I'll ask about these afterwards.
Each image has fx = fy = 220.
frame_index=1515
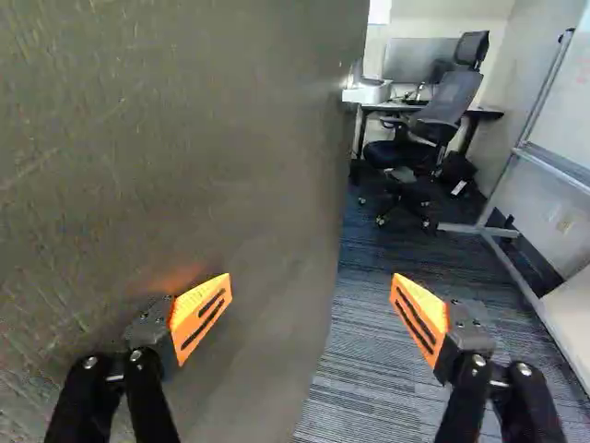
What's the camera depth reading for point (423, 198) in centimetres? The camera is 211.0 cm from point (423, 198).
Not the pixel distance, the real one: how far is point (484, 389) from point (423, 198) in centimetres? Around 232.4 cm.
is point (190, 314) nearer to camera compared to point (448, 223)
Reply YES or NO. YES
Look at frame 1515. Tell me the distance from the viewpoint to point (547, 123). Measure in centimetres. Close to 108.7 cm.
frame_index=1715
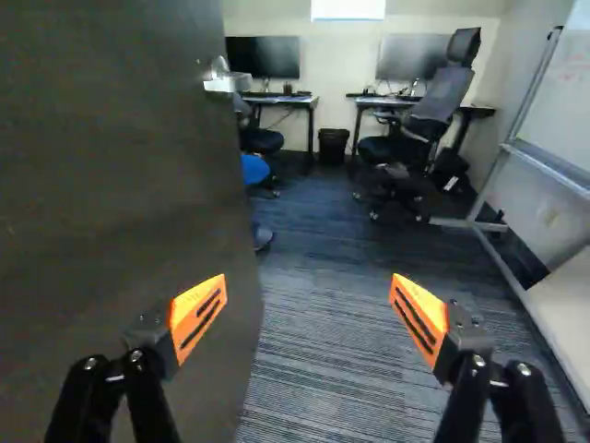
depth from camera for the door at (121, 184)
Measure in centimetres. The door at (121, 184) sits about 25.3 cm away.
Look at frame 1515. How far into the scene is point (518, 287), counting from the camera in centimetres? 118.4 cm.
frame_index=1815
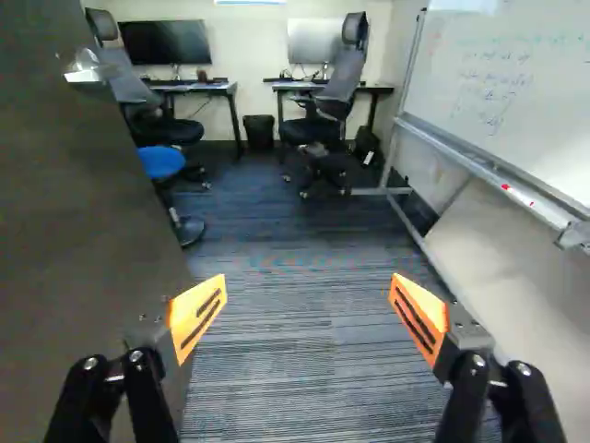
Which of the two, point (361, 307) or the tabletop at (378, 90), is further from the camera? The tabletop at (378, 90) is further.
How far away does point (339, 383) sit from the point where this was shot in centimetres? 87.3 cm from the camera.
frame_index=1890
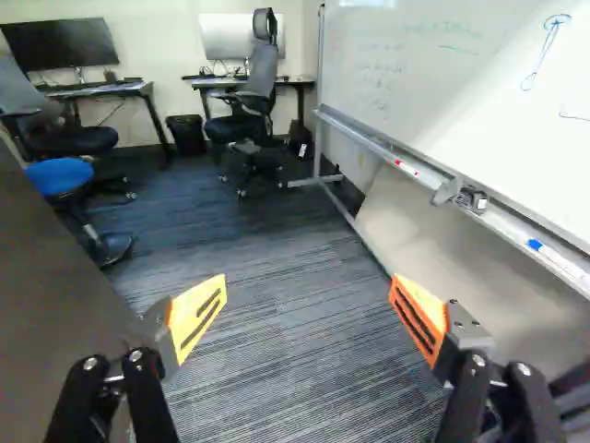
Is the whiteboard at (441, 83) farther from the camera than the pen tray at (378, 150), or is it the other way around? I'd go with the pen tray.
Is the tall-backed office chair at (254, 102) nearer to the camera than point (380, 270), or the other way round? Should be point (380, 270).
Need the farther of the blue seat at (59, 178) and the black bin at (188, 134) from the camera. The black bin.
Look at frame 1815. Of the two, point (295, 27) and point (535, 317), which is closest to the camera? Point (535, 317).
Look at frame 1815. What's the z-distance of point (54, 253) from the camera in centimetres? About 37.2 cm.
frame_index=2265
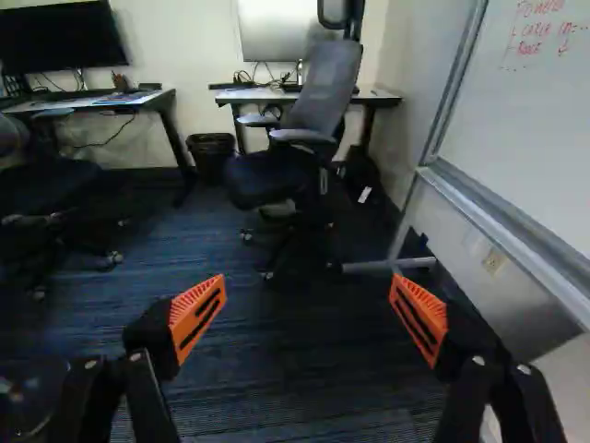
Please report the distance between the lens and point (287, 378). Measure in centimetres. Somewhere near 87.1 cm.
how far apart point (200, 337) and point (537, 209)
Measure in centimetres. Around 122.6 cm, point to point.
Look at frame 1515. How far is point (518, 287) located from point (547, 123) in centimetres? Around 87.7 cm, point to point.
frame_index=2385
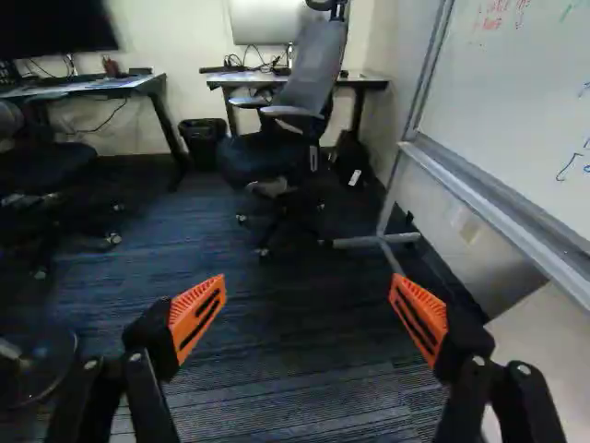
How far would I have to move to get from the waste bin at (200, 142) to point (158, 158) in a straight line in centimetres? About 61.3 cm.
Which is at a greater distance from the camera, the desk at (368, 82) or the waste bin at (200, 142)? The more distant is the waste bin.
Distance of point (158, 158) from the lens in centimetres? 216.1 cm from the camera.
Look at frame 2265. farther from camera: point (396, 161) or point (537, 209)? Point (396, 161) sits farther back.
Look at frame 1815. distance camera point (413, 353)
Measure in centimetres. Roughly 96.7 cm from the viewpoint.
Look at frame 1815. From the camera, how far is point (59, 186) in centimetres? Around 39.8 cm.
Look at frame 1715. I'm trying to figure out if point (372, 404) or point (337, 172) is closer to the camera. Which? Pretty sure it's point (372, 404).
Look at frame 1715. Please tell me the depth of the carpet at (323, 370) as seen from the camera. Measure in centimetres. About 91.5 cm.
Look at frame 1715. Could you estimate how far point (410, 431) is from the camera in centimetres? Roughly 75.6 cm from the viewpoint.
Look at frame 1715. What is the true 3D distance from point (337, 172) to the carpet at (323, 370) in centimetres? My estimate is 218.1 cm.
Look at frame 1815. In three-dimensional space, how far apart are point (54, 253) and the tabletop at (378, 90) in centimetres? 269.7 cm
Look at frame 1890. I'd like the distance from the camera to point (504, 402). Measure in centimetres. The camera is 9.9 cm from point (504, 402).
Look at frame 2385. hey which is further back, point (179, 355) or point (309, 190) It's point (309, 190).
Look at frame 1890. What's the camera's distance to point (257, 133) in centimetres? That's 176.2 cm.
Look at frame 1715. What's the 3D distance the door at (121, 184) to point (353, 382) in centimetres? It comes to 100.6 cm.
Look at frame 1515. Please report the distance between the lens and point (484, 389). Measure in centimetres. Maybe 9.0 cm.
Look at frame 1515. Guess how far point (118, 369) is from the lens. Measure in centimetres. The depth is 10.1 cm.
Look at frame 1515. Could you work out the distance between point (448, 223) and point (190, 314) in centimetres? Roughly 194.7 cm.
